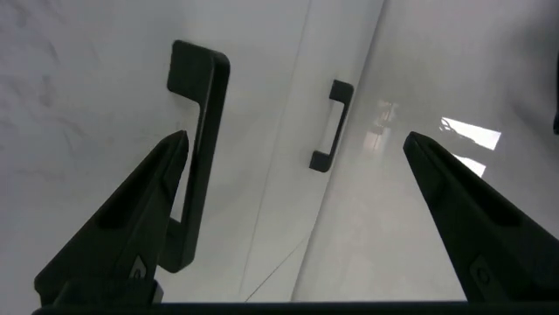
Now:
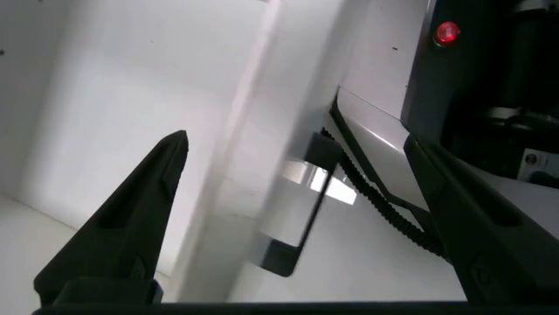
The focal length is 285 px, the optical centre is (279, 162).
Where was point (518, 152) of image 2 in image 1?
out of view
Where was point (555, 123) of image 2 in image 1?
out of view
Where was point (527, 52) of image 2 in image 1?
out of view
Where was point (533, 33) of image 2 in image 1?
out of view
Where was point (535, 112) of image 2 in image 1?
out of view
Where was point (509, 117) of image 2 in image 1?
out of view
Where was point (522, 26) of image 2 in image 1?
out of view
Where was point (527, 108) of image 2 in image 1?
out of view
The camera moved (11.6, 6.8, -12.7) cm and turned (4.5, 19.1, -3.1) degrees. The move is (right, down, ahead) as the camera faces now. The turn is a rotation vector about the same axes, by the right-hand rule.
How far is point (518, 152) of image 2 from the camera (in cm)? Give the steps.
In image 1: out of view, so can't triangulate
Depth by eye ≈ 35.6 cm
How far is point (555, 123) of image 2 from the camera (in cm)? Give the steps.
In image 1: out of view, so can't triangulate
Depth by eye ≈ 34.4 cm
